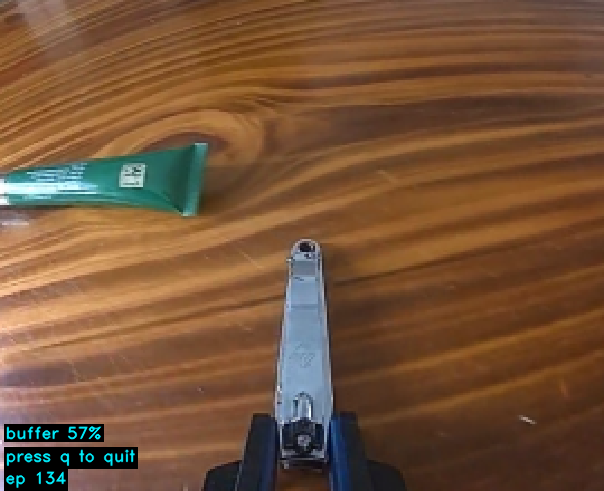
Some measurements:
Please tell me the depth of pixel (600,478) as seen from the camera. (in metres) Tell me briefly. 0.10 m, roughly.
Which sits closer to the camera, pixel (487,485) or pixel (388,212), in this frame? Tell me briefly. Pixel (487,485).
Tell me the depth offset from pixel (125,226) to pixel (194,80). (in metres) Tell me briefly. It's 0.05 m deeper.
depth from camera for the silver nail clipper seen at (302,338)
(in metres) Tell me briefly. The camera is 0.13 m from the silver nail clipper seen at (302,338).
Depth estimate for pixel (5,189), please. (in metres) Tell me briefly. The camera is 0.19 m from pixel (5,189).
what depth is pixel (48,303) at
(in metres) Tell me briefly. The camera is 0.17 m from pixel (48,303).
